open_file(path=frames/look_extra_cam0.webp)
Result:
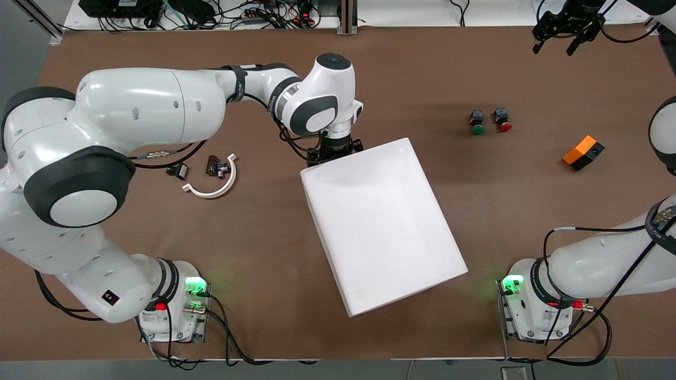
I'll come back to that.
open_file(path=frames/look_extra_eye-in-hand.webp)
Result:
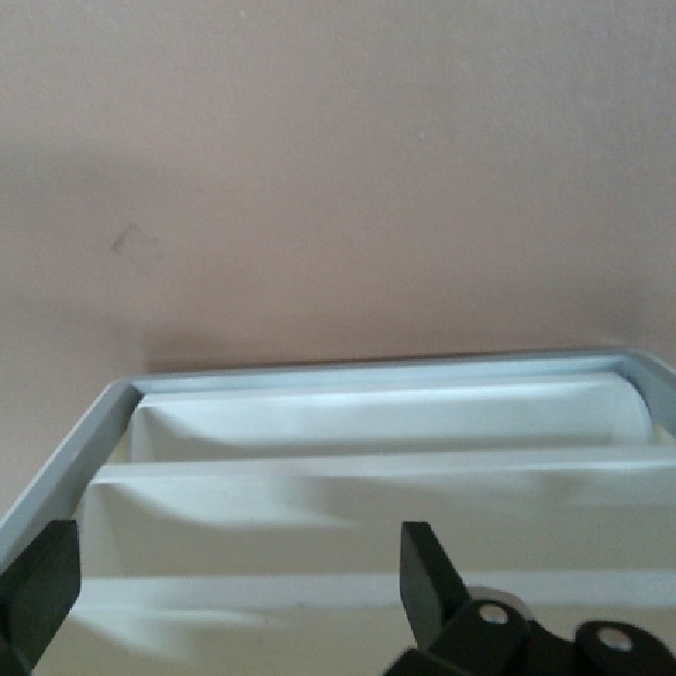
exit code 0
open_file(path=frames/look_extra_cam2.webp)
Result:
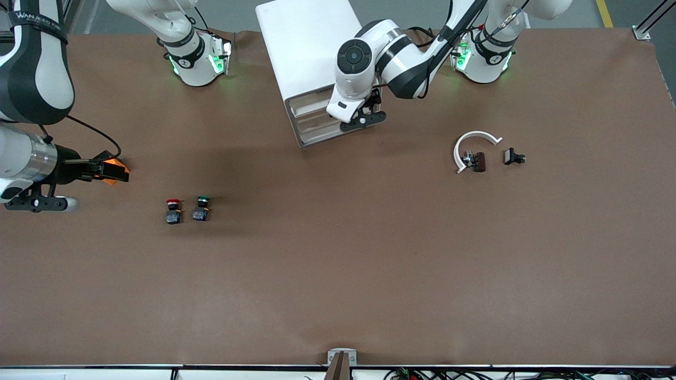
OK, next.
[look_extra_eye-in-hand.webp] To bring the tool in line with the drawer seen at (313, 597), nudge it right.
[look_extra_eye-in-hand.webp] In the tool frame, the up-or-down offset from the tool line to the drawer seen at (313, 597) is 1.2 centimetres down.
